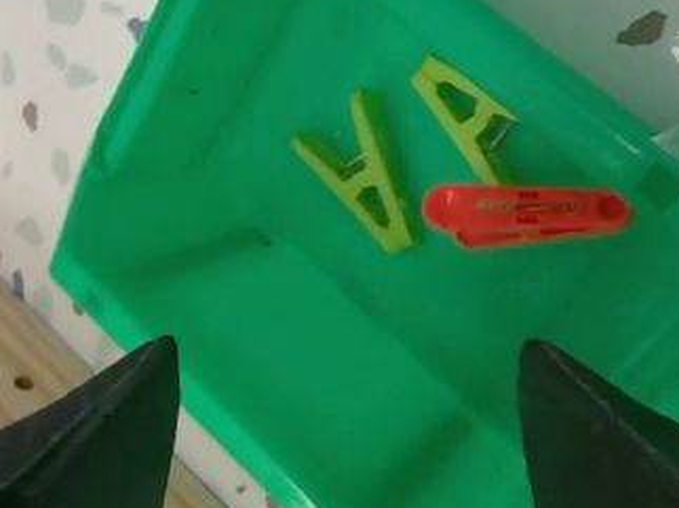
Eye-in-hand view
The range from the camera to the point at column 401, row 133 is 0.25 meters.
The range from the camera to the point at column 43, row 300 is 0.35 meters.
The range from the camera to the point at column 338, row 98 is 0.25 meters.
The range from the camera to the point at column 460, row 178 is 0.24 meters.
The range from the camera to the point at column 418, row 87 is 0.23 meters.
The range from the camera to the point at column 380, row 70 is 0.24 meters.
